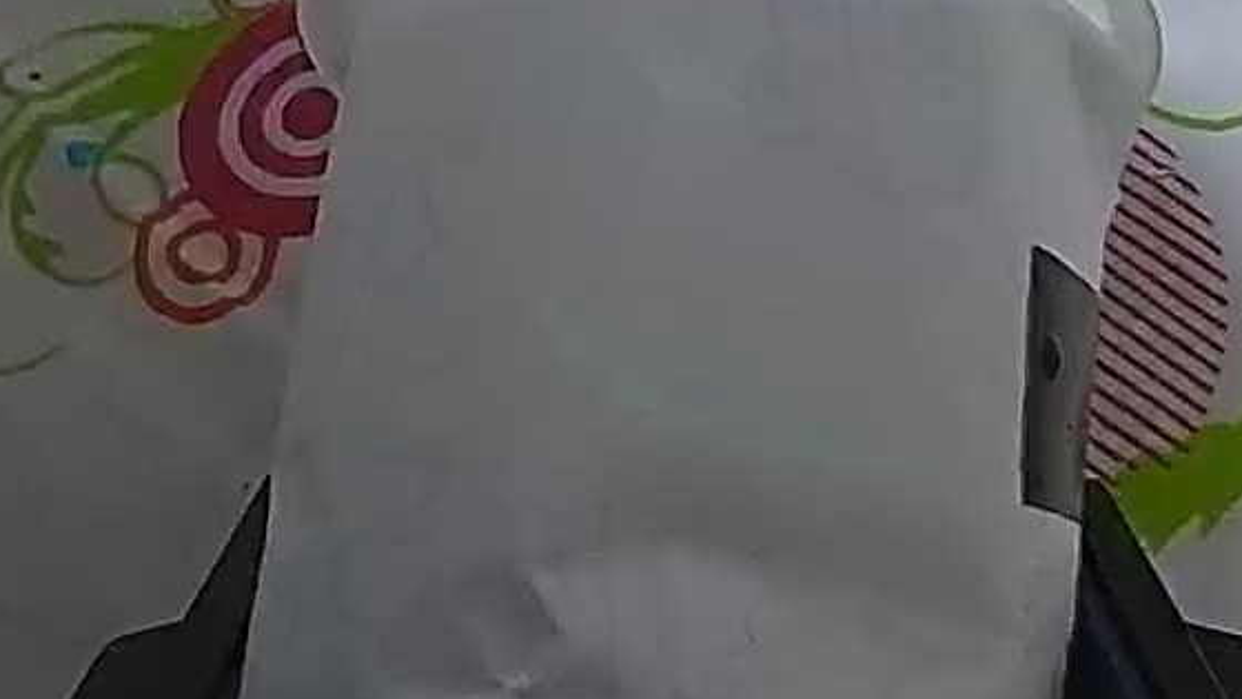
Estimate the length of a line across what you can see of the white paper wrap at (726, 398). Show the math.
Actual span ≈ 5.3 cm
Edges: (291, 337), (1079, 448)
Span in pixels = √((1079 − 291)² + (448 − 337)²) = 796 px
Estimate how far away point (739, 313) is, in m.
0.083
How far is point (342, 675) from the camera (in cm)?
7.6
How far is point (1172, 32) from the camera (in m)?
0.175
